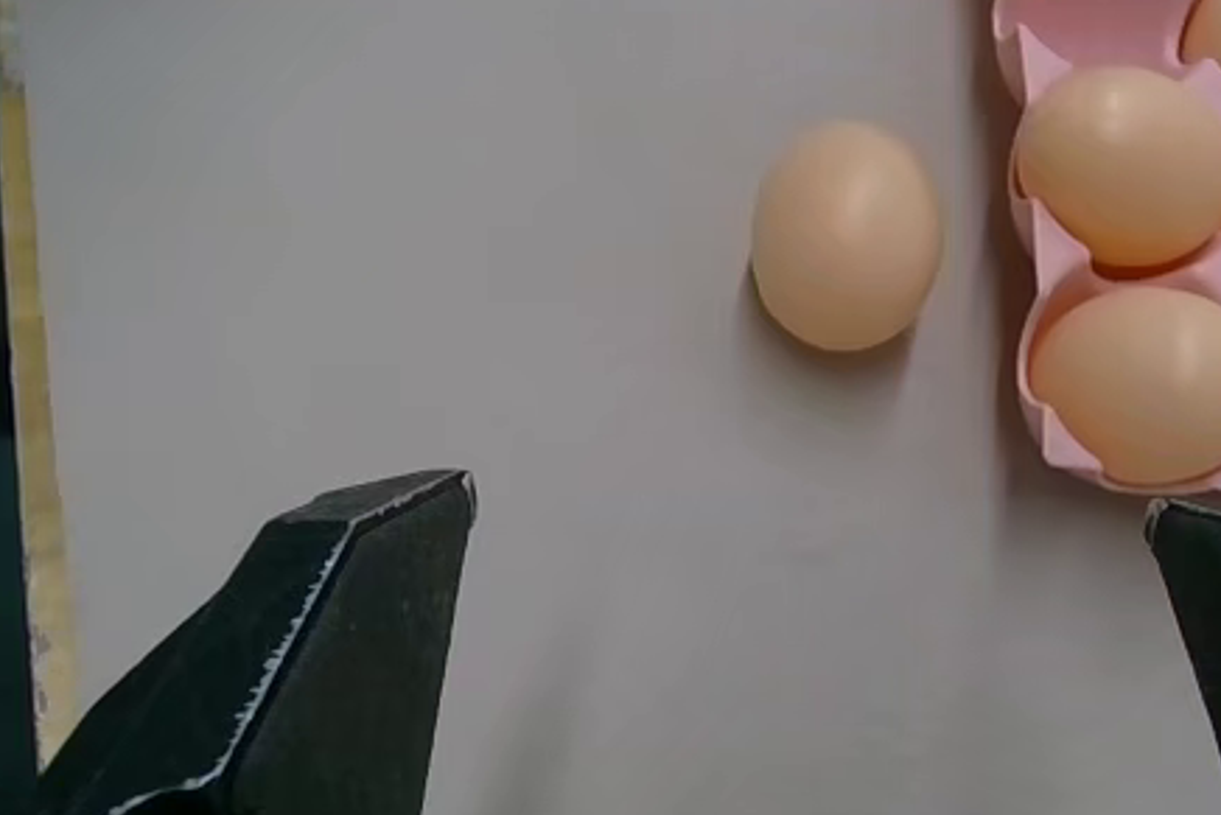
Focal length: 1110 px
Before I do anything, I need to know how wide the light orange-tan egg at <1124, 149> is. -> I'd estimate 44 mm.
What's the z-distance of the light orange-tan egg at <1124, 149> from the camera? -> The camera is 222 mm from the light orange-tan egg at <1124, 149>.
